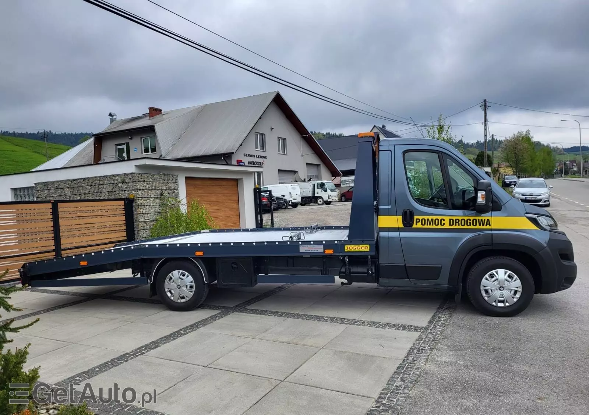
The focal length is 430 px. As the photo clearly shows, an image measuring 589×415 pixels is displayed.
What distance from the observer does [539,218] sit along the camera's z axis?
19.0 ft

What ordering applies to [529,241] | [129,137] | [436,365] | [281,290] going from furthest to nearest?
[129,137] → [281,290] → [529,241] → [436,365]

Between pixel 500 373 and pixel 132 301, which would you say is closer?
pixel 500 373

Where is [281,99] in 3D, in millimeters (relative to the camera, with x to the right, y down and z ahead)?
(-1000, -8479, 33688)

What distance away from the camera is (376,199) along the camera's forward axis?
6340 millimetres

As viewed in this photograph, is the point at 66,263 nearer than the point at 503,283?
No

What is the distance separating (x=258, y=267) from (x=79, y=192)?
1001 centimetres

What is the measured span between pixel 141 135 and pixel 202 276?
2901 centimetres

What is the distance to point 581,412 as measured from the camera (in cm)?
346

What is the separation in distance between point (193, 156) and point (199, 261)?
24158mm

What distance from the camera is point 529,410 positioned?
11.5 feet

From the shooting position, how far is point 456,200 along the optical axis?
19.5 ft

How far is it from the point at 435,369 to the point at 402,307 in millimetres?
2319

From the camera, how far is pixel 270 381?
4.25 metres

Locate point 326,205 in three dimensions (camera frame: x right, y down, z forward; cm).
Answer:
(248, -13, 3331)

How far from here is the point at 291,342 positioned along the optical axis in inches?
209

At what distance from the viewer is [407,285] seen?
6109mm

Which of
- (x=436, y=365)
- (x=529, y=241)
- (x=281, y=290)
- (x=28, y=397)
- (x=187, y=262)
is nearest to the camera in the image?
(x=28, y=397)

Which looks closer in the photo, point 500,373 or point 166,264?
point 500,373

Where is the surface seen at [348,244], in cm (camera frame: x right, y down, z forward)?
(79, 54, 626)

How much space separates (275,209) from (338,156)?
29.3 meters

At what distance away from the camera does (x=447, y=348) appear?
4871mm

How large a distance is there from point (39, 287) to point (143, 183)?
201 inches
